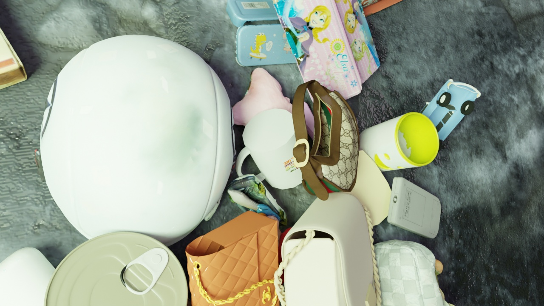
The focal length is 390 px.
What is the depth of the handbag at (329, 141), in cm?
52.2
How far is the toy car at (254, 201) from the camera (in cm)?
55.1
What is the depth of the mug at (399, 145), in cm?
62.9
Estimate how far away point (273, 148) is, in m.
0.510
